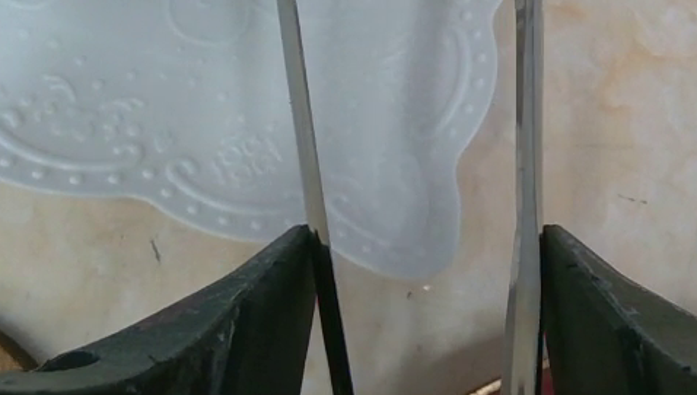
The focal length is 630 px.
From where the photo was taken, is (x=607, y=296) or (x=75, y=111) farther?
(x=75, y=111)

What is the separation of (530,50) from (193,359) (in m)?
0.192

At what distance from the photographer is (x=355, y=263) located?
0.218 meters

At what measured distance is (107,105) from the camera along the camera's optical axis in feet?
0.690

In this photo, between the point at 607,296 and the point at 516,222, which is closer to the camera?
the point at 607,296

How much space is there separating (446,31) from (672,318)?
151 mm

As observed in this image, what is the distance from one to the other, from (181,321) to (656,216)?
19.5cm

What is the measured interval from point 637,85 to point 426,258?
0.117 metres

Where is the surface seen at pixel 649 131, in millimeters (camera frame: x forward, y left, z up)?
(234, -119, 26)

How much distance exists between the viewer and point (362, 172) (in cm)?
21.3

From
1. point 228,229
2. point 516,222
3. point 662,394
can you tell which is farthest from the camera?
point 516,222

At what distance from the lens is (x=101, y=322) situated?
21.0cm

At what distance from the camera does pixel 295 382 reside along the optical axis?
0.425 ft

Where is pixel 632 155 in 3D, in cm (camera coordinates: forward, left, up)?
(23.2, -11.0, 1.6)

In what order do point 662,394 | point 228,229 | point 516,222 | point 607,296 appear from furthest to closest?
point 516,222, point 228,229, point 607,296, point 662,394

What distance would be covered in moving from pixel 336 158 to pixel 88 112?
0.078 metres

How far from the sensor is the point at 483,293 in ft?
0.724

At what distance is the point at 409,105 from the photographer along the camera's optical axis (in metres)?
0.215

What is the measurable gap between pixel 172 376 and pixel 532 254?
0.566 ft

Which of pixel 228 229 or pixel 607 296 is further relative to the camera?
pixel 228 229

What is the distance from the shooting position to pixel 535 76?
0.762 ft

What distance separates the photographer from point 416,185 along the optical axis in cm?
21.1

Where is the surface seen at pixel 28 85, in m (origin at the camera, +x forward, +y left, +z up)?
(0.209, 0.098, 0.035)
